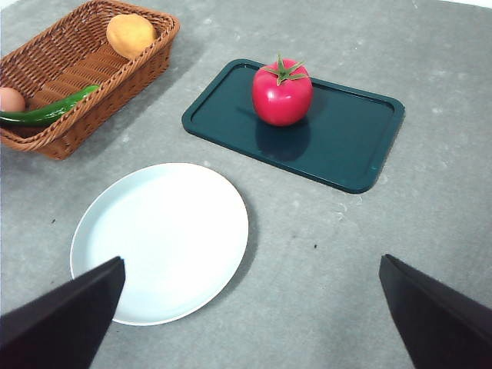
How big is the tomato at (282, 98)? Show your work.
Actual size ≈ 8.2 cm
Opposite edges: (282, 59), (282, 125)
Size in pixels = 125 - 59 = 66 px
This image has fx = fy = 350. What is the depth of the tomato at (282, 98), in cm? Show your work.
Distance = focal length · actual size / size in pixels = 350 · 8.2 / 66 = 43.5 cm
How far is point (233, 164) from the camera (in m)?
0.433
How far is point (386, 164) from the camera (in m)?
0.415
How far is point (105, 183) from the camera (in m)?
0.431
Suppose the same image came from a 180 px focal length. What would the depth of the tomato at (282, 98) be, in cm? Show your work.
Distance = focal length · actual size / size in pixels = 180 · 8.2 / 66 = 22.4 cm
